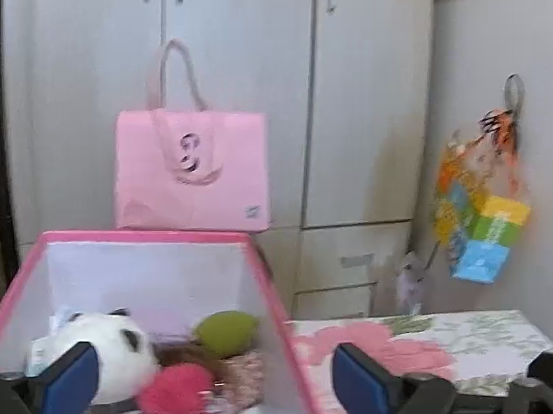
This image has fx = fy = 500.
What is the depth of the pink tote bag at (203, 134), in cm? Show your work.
True span ≈ 31.1 cm
Edges: (115, 133), (265, 136)
Span in the image = sqrt((265 - 115)^2 + (136 - 133)^2) = 150 px
Distance from the camera = focal length * true span / span in the image = 500 * 31.1 / 150 = 103.7 cm
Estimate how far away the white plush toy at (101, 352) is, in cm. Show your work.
True span ≈ 7.2 cm
Edges: (67, 322), (142, 388)
Span in the image = sqrt((142 - 67)^2 + (388 - 322)^2) = 100 px
Distance from the camera = focal length * true span / span in the image = 500 * 7.2 / 100 = 36.0 cm
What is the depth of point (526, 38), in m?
0.806
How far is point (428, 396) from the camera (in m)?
0.085
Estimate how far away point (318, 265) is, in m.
1.291
